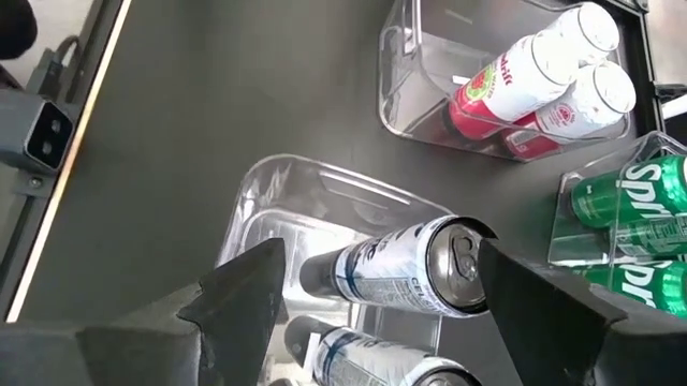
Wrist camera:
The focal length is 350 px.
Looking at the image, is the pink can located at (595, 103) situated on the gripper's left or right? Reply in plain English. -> In this image, the pink can located at (595, 103) sits on the gripper's right.
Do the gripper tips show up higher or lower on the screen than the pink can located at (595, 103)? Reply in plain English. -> In the frame, the gripper tips appear lower than the pink can located at (595, 103).
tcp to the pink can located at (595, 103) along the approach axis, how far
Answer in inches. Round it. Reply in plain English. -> The forward distance from the fingertips along the approach axis to the pink can located at (595, 103) is 9 in.
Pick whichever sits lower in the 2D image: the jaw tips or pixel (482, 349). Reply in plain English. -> In the 2D image, pixel (482, 349) appears lower than the jaw tips.
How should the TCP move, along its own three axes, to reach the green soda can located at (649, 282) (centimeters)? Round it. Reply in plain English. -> The hand-frame displacement from the fingertips to the green soda can located at (649, 282) is 27 cm to the right, 13 cm down and 17 cm forward.
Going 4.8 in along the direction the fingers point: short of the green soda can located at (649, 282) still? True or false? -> True.
